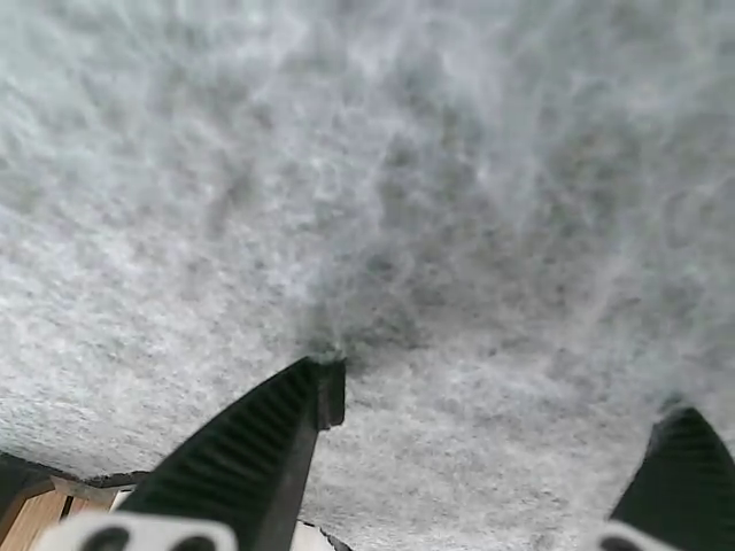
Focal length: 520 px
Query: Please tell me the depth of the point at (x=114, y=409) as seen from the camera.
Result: 18.4 centimeters
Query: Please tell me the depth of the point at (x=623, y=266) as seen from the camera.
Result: 8.6 centimeters
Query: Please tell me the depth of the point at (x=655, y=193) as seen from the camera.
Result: 7.4 centimeters
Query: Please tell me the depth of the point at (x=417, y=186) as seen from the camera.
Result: 8.2 centimeters
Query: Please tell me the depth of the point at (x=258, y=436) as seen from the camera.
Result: 9.8 centimeters
